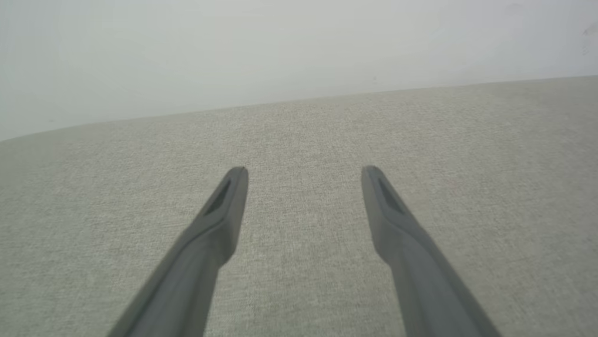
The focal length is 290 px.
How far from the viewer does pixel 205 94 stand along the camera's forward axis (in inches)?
21.98

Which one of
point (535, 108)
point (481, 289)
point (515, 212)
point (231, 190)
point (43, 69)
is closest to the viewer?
point (231, 190)

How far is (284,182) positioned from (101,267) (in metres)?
0.133

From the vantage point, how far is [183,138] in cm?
31.5

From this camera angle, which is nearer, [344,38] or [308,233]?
[308,233]

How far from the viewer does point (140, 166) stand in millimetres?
274

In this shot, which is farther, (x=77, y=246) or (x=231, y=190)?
(x=77, y=246)

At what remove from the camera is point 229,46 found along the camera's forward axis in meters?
0.510

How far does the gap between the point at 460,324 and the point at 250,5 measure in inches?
20.93

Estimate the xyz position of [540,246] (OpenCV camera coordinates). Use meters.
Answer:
(0.149, 0.049, 0.167)

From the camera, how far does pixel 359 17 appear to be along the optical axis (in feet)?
1.630

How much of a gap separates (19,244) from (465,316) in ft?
0.926

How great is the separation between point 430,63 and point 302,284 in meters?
0.549

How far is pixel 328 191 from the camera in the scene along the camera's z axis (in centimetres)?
22.2

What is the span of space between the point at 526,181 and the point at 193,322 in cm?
24.6

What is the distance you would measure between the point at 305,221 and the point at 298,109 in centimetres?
19.3

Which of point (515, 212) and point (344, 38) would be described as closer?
point (515, 212)

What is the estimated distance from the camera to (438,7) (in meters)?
0.496

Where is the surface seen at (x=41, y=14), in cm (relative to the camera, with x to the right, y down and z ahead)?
(-42.5, -25.2, 45.9)

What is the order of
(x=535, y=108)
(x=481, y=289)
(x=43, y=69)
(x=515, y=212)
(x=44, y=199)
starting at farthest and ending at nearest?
1. (x=43, y=69)
2. (x=535, y=108)
3. (x=44, y=199)
4. (x=515, y=212)
5. (x=481, y=289)

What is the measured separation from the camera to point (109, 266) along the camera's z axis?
0.188 m

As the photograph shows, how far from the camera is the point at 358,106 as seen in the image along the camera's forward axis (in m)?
0.347

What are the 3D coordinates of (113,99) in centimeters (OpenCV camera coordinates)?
(-35.4, -13.1, 55.2)
